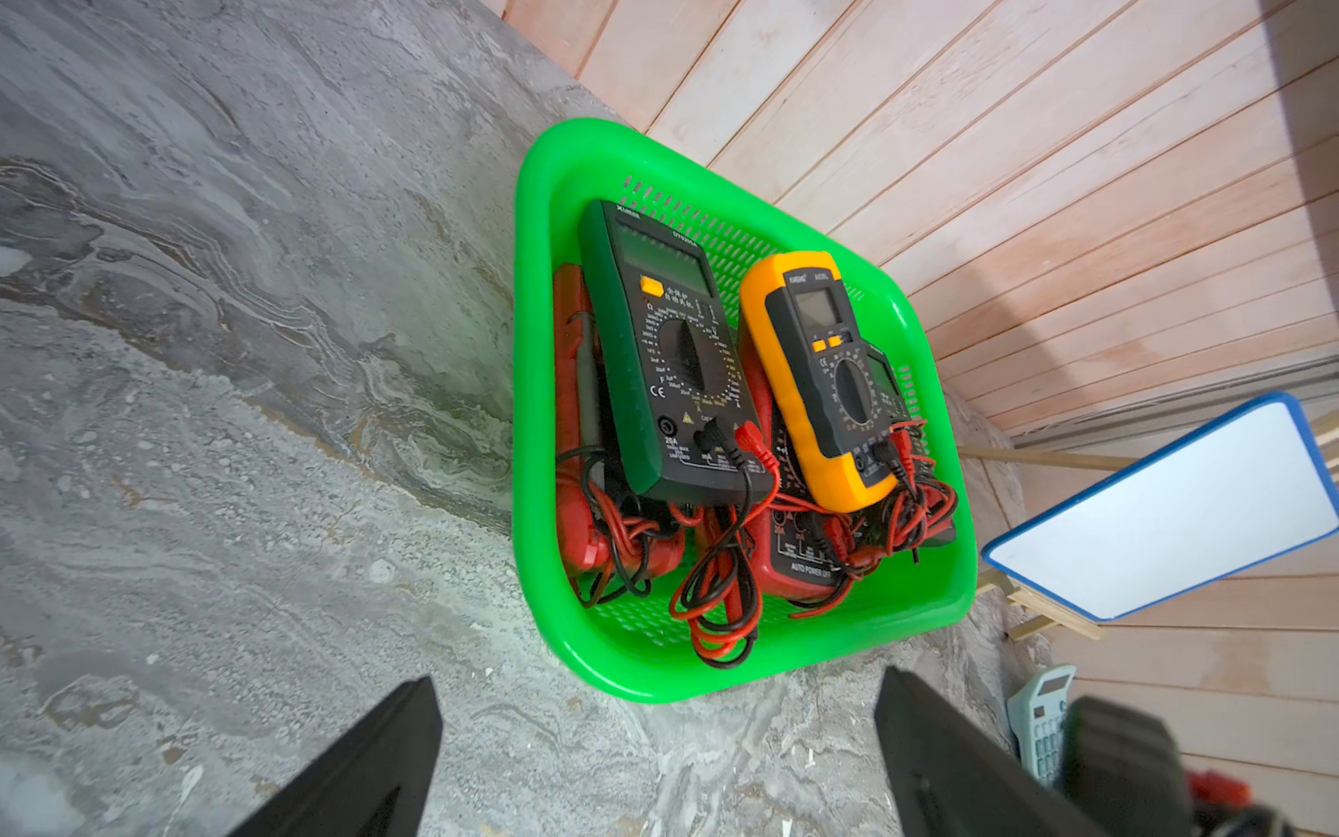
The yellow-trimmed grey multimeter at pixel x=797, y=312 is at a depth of 0.250 meters.
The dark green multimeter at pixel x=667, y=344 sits 0.233 meters from the camera.
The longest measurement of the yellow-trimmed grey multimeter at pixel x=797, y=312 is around 0.136 meters.
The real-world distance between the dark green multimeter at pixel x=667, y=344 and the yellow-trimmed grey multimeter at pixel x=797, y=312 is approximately 0.075 meters.
